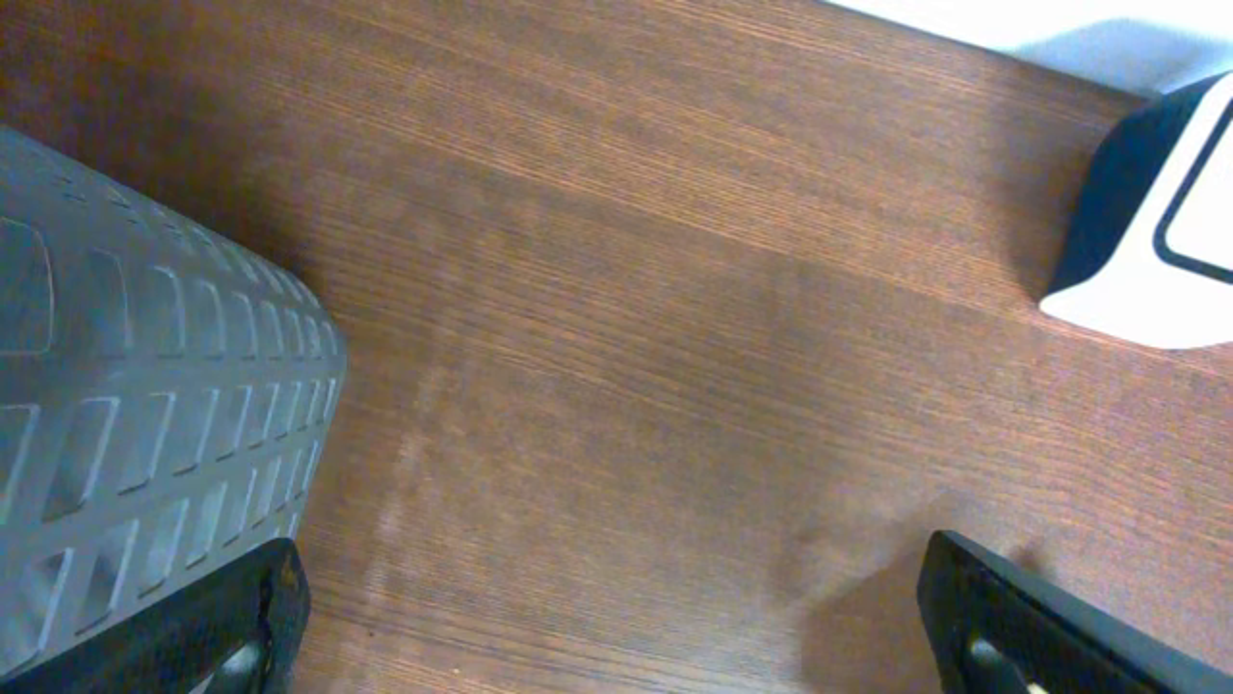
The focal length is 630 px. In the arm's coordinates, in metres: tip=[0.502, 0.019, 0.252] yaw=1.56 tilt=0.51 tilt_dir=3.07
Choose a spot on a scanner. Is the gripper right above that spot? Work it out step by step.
Scanner: pixel (1156, 213)
Spot straight below the gripper: (599, 429)
Offset right in the image ~ 0.265 m
Offset up in the image ~ 0.111 m
Image right, in the arm's axes = (cos(yaw), sin(yaw)) = (cos(1.56), sin(1.56)) = (0.011, 1.000)
Image up, in the arm's axes = (-sin(yaw), cos(yaw)) = (-1.000, 0.011)
Move = offset right * image right + offset up * image up = 0.265 * (0.011, 1.000) + 0.111 * (-1.000, 0.011) = (-0.108, 0.266) m
Target = tip + move = (0.502, 0.019) + (-0.108, 0.266) = (0.394, 0.285) m
Length of the move = sqrt((-0.108)**2 + 0.266**2) = 0.287 m
Lined up (within 0.02 m)? 0.287 >= 0.02, so no
